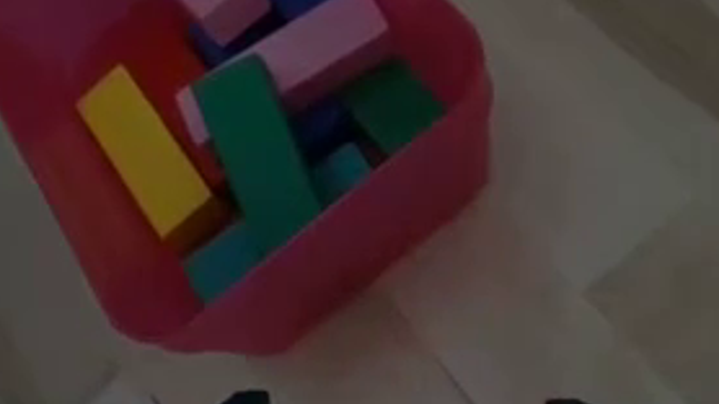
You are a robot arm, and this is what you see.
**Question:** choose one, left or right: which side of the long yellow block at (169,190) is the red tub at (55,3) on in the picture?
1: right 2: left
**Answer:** 2

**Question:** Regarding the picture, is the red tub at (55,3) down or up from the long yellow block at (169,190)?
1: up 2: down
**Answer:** 1

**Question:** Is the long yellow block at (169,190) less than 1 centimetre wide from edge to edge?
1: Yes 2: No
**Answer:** 2

